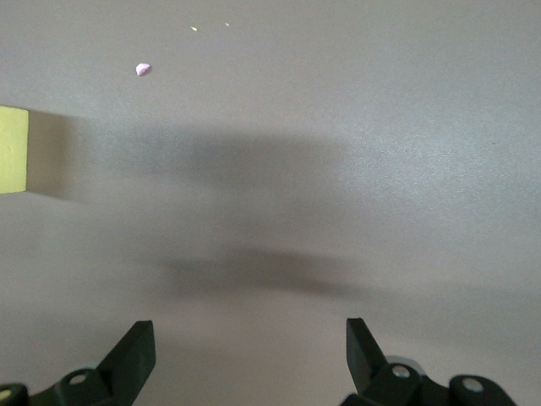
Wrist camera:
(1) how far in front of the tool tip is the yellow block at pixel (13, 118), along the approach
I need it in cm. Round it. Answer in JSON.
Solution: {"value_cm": 9}
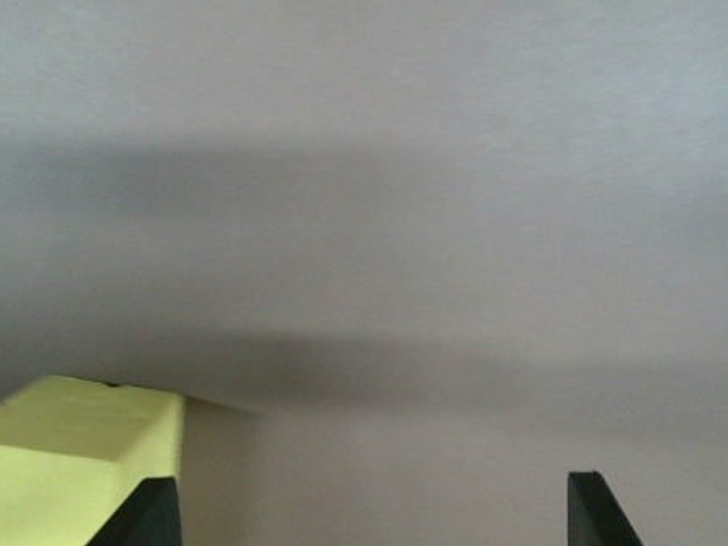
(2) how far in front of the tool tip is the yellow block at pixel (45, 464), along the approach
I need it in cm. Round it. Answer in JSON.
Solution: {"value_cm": 5}
